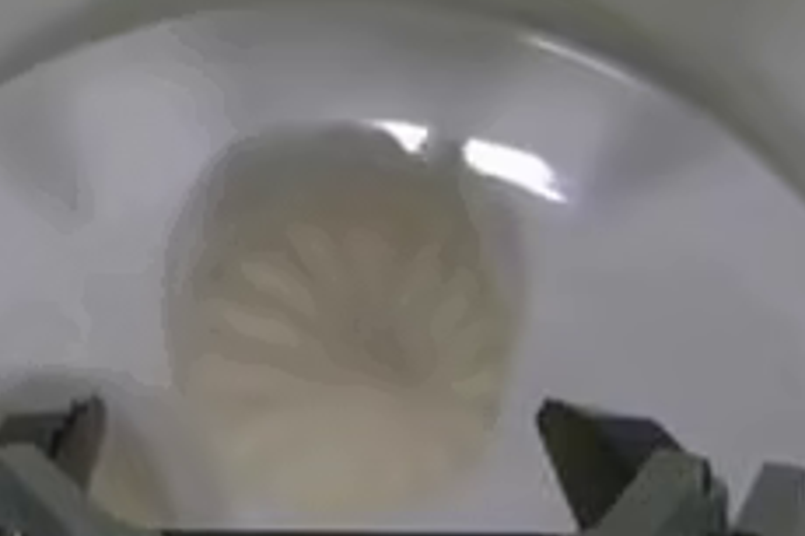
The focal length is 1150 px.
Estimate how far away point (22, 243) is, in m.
0.274
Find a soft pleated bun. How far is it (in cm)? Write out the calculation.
Location: (330, 317)
Opposite edges: (344, 124), (344, 509)
Size in the image = 509 − 124 = 385 px
Actual size ≈ 9.6 cm
Depth = focal length × actual size / size in the image = 1150 × 9.6 / 385 = 28.7 cm
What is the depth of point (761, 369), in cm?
28.7
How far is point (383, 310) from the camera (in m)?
0.286
